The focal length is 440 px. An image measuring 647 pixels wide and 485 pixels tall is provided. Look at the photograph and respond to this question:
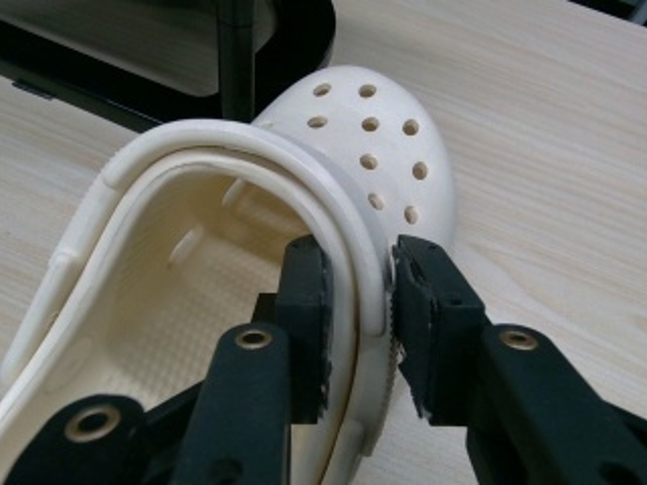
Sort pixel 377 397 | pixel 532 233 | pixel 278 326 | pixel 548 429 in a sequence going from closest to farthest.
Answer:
1. pixel 548 429
2. pixel 278 326
3. pixel 377 397
4. pixel 532 233

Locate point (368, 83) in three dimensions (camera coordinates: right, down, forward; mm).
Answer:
(18, -64, 177)

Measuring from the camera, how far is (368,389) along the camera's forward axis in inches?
3.77

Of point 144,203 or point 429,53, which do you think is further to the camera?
point 429,53

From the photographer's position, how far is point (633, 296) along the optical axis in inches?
8.88

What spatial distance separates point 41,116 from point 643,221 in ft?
1.134

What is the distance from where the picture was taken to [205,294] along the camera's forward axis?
0.182 m

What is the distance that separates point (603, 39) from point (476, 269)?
301 mm

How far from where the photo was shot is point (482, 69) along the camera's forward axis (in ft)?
1.061

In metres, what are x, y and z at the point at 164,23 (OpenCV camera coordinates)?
(-0.106, -0.147, 0.291)

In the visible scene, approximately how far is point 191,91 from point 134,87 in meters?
0.033

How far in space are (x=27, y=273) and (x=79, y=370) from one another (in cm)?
6.4

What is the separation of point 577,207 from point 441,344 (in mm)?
224

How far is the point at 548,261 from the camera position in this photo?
230 millimetres

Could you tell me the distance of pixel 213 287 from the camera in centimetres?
18.3

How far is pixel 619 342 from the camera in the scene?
20.8 cm

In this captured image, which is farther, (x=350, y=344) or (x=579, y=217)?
(x=579, y=217)

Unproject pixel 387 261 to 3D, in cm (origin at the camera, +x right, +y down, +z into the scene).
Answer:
(1.5, 0.5, 10.3)

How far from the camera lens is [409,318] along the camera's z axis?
3.47 inches

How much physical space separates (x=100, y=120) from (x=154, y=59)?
2.36 inches

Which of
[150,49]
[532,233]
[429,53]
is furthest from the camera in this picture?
[429,53]

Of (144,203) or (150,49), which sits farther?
(150,49)

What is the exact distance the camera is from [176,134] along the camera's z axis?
3.88 inches
